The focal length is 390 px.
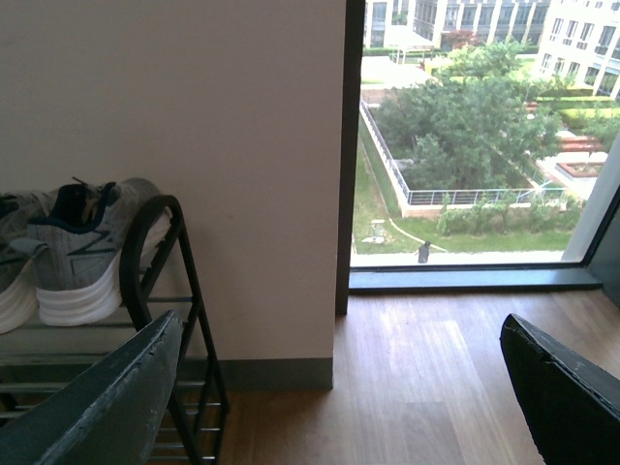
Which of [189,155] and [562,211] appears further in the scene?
[562,211]

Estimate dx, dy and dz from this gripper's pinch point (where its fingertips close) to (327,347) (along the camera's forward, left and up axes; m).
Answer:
(0.694, -0.028, -0.204)

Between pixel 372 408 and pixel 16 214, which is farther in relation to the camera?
pixel 372 408

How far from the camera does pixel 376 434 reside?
2.663ft

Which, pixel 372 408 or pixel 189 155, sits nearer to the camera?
pixel 189 155

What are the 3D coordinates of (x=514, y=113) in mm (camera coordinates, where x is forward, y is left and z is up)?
(940, -502, 303)

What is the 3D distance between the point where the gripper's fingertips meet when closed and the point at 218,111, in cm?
48.1

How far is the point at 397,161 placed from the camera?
100.5cm

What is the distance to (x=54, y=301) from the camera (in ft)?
1.23

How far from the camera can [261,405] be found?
2.838 ft

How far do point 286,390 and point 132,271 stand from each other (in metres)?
0.60

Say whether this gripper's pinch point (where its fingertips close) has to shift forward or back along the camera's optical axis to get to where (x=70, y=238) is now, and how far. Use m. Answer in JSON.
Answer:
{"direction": "forward", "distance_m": 0.265}

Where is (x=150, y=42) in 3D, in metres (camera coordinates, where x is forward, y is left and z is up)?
(0.474, 0.198, 0.242)

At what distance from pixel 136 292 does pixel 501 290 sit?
1.10 m

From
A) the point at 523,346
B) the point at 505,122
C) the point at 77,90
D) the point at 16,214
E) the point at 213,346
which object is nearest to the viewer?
the point at 523,346

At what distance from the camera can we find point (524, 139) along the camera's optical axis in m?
0.98

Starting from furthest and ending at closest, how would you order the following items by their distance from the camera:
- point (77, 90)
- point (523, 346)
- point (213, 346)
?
point (213, 346) → point (77, 90) → point (523, 346)

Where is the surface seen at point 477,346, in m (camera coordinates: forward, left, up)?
(0.998, -0.433, -0.284)

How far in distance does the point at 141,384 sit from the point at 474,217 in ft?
3.84

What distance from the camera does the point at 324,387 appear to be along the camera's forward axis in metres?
0.88

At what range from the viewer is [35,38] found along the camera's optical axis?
46.7cm

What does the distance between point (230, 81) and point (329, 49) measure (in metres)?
0.14

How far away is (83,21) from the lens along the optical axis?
0.46 meters

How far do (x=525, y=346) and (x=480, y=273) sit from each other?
4.042 feet

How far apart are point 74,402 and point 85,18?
53.9 cm

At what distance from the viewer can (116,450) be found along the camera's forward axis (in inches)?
2.85

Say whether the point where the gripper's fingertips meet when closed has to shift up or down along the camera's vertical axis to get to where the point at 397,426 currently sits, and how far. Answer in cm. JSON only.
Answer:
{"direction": "down", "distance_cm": 38.5}
